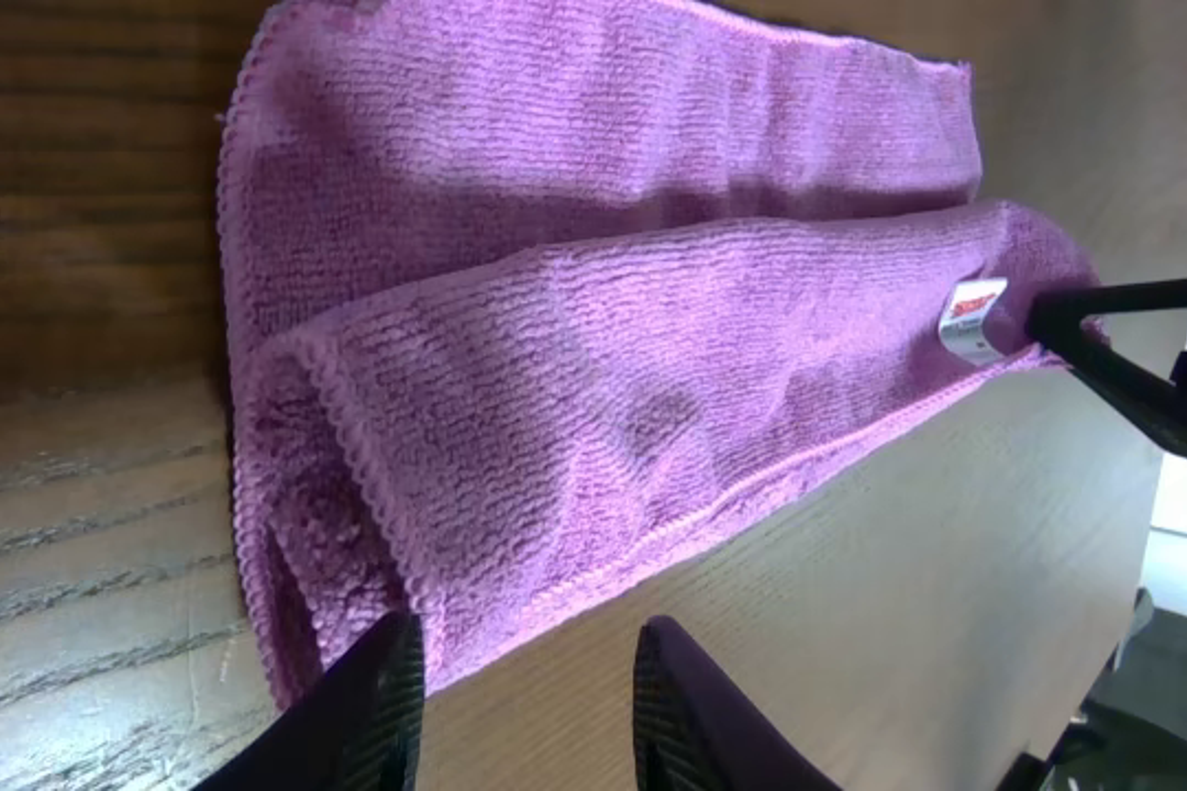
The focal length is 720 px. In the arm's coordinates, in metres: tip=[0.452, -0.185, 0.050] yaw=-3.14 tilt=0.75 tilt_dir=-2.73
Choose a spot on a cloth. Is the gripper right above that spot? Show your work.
Cloth: pixel (638, 220)
Spot straight below the gripper: (437, 598)
Gap right in the image ≈ 0.077 m
Gap up in the image ≈ 0.062 m
Image right, in the arm's axes = (cos(yaw), sin(yaw)) = (cos(-3.14), sin(-3.14)) = (-1.000, -0.002)
Image up, in the arm's axes = (-sin(yaw), cos(yaw)) = (0.002, -1.000)
Move = gap right × image right + gap up × image up = 0.077 × (-1.000, -0.002) + 0.062 × (0.002, -1.000) = (-0.077, -0.062) m
Goal = tip + move = (0.452, -0.185) + (-0.077, -0.062) = (0.375, -0.247) m
Length of the move = √((-0.077)² + (-0.062)²) = 0.099 m
Lined up (within 0.02 m)? 0.099 ≥ 0.02, so no
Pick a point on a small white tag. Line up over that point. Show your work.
Small white tag: pixel (974, 293)
Spot straight below the gripper: (437, 598)
Gap right in the image ≈ 0.225 m
Gap up in the image ≈ 0.044 m
Image right, in the arm's axes = (cos(yaw), sin(yaw)) = (cos(-3.14), sin(-3.14)) = (-1.000, -0.002)
Image up, in the arm's axes = (-sin(yaw), cos(yaw)) = (0.002, -1.000)
Move = gap right × image right + gap up × image up = 0.225 × (-1.000, -0.002) + 0.044 × (0.002, -1.000) = (-0.225, -0.044) m
Goal = tip + move = (0.452, -0.185) + (-0.225, -0.044) = (0.227, -0.229) m
Length of the move = √((-0.225)² + (-0.044)²) = 0.229 m
Lined up before the move (within 0.02 m)? 0.229 ≥ 0.02, so no
